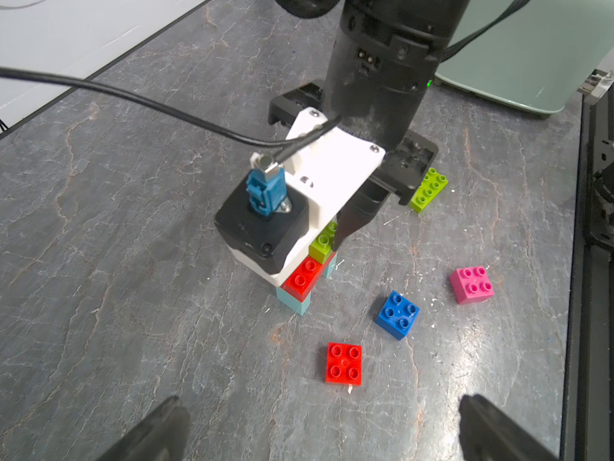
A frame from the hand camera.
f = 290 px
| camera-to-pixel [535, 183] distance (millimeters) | 395 |
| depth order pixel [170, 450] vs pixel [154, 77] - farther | pixel [154, 77] |
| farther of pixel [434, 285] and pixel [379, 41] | pixel [434, 285] |
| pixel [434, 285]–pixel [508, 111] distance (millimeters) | 347 |
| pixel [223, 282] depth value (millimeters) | 311 |
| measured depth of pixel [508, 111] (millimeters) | 471 |
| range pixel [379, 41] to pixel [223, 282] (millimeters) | 251 |
